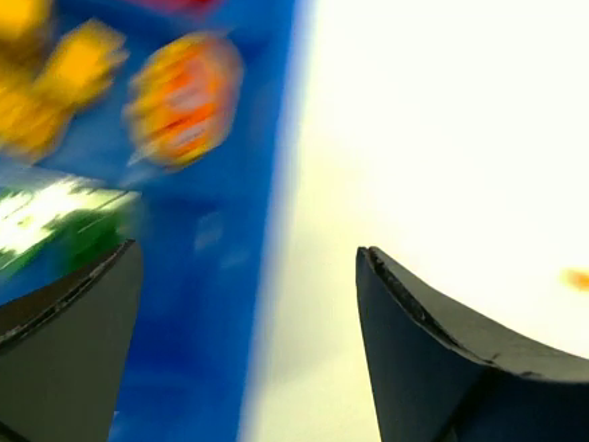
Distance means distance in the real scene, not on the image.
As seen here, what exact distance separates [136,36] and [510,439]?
0.854 feet

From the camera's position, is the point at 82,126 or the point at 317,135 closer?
the point at 82,126

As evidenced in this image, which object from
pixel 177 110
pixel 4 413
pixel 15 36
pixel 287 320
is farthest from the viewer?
pixel 287 320

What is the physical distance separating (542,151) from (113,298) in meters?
0.38

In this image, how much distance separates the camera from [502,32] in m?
0.40

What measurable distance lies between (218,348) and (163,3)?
0.597ft

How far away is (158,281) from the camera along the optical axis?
0.944 ft

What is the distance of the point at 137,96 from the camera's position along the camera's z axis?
28.1 centimetres

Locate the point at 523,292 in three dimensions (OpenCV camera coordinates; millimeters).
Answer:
(168, 52, 395)

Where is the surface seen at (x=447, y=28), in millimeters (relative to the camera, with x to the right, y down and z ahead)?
(110, -139, 378)

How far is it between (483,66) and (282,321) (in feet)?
0.78

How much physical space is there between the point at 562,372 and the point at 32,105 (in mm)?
253

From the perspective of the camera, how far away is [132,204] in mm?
279

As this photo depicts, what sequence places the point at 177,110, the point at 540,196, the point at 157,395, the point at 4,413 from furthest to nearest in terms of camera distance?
the point at 540,196, the point at 157,395, the point at 177,110, the point at 4,413

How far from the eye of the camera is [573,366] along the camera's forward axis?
72 millimetres

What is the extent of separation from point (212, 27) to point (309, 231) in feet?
0.44

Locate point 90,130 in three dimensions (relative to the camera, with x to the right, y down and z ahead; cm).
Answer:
(-10.9, -4.8, 27.4)

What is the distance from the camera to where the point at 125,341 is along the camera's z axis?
136mm

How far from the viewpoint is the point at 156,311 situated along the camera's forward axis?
287 mm

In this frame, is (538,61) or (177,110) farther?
(538,61)

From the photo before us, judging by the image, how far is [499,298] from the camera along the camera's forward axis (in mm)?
386

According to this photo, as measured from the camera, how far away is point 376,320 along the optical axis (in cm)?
12.7
